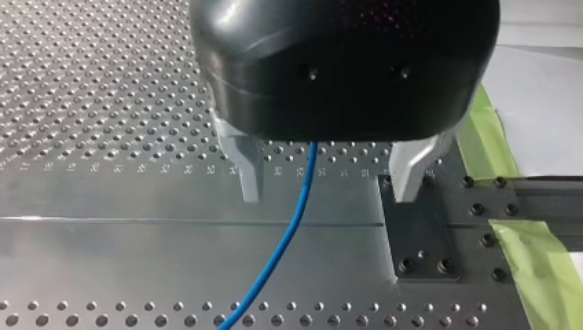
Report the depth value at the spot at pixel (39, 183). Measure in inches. About 13.9 inches.
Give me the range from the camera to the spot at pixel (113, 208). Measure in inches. It's about 13.5 inches away.
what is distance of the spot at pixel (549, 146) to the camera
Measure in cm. Around 41.2 centimeters.
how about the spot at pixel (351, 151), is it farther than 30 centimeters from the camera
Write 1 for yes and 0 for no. 1
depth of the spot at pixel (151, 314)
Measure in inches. Somewhere near 11.5 inches.
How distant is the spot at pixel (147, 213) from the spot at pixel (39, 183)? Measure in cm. Estimated: 9.9 centimeters.
